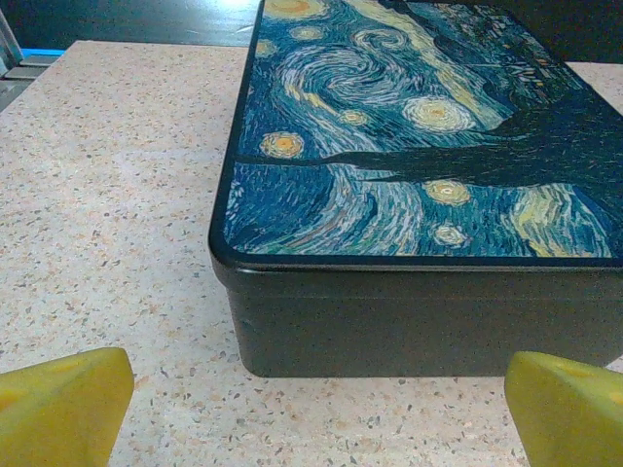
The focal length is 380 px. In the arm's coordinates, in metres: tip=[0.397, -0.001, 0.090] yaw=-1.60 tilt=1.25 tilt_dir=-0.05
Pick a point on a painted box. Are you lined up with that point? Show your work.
Painted box: at (419, 195)
Spot straight below the gripper: (303, 457)
Offset right in the image ≈ 0.034 m
Offset up in the image ≈ 0.061 m
Image right, in the arm's axes = (cos(yaw), sin(yaw)) = (cos(-1.60), sin(-1.60)) = (-0.029, -1.000)
Image up, in the arm's axes = (-sin(yaw), cos(yaw)) = (1.000, -0.029)
Move = offset right * image right + offset up * image up = 0.034 * (-0.029, -1.000) + 0.061 * (1.000, -0.029) = (0.060, -0.036) m
Goal = tip + move = (0.397, -0.001) + (0.060, -0.036) = (0.457, -0.037) m
Distance to move = sqrt(0.060^2 + (-0.036)^2) = 0.070 m
Lined up (within 0.02 m)? 0.070 >= 0.02, so no
